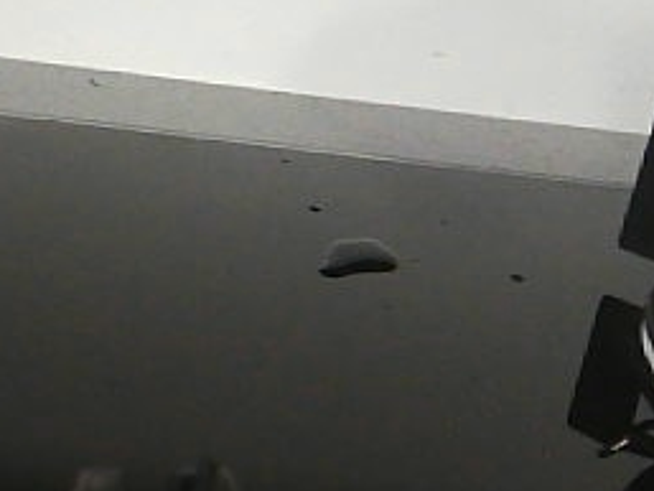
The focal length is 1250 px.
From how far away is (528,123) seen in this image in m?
0.60

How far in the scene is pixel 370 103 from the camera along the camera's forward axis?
0.59m

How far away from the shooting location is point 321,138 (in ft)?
1.71

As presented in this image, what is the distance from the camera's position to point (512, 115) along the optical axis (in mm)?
598

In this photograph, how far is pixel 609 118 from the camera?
60.6 cm

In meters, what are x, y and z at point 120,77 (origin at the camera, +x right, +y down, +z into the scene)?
(-0.092, -0.076, 0.556)

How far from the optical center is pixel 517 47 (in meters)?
0.58

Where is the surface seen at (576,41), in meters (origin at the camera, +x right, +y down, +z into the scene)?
(0.111, -0.092, 0.586)

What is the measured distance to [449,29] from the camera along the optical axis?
575mm

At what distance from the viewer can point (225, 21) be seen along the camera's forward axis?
0.56 m

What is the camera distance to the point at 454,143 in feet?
1.79
